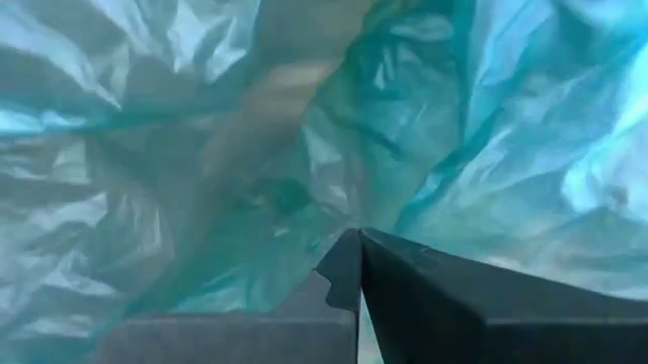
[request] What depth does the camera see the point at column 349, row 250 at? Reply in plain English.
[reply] It's 86 millimeters away.
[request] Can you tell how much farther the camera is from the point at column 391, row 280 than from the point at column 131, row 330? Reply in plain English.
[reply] 32 millimeters, approximately.
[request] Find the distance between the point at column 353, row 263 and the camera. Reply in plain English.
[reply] Roughly 78 millimeters from the viewpoint.
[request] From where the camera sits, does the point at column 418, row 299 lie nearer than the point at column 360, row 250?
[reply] Yes.
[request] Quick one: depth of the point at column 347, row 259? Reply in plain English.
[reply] About 80 millimeters.
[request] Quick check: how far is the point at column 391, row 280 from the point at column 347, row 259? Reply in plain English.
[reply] They're about 14 millimeters apart.
